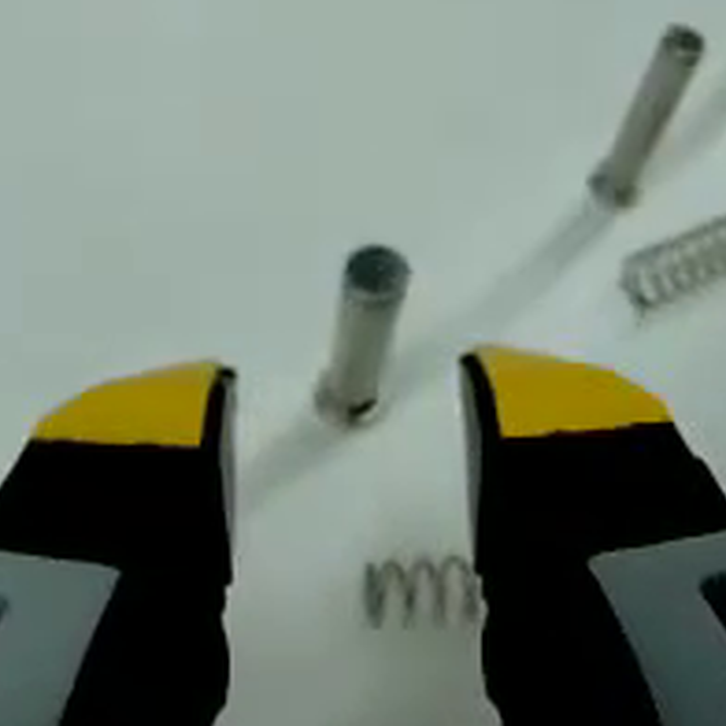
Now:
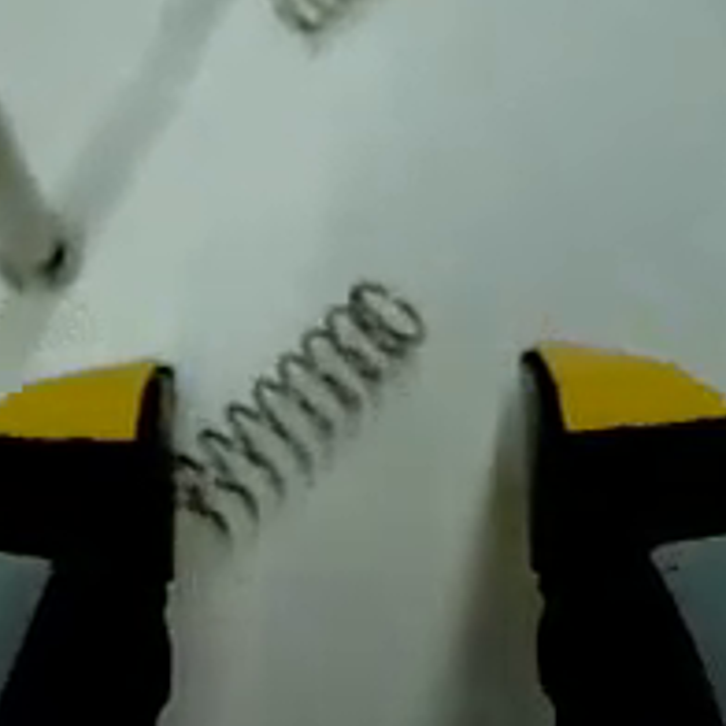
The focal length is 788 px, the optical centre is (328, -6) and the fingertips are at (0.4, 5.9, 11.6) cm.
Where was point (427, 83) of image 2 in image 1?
[713, 385]
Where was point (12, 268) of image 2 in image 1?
[329, 400]
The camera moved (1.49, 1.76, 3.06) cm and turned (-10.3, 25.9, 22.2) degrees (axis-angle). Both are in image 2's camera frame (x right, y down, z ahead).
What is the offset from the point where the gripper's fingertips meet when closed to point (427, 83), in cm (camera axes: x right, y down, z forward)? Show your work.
Same point in image 1: (713, 385)
Lens distortion: too large to triangulate
Estimated depth ~ 17.5 cm
Right of the camera = (x - centre x) * depth / focal length = (427 - 328) * 17.5 / 788 = 2.2 cm
Down from the camera = (y - centre y) * depth / focal length = (83 - (-6)) * 17.5 / 788 = 2.0 cm
Offset = (right, down, depth) - fingertips = (2.2, 2.0, 17.5) - (0.4, 5.9, 11.6) = (1.8, -3.9, 5.9) cm
Between the fingers? no
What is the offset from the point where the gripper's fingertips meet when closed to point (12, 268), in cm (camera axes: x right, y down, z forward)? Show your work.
Same point in image 1: (329, 400)
Lens distortion: too large to triangulate
Estimated depth ~ 12.6 cm
Right of the camera ~ -5.6 cm
Down from the camera ~ 4.9 cm
Offset = (right, down, depth) - fingertips = (-5.6, 4.9, 12.6) - (0.4, 5.9, 11.6) = (-6.0, -1.0, 1.0) cm
Between the fingers? no
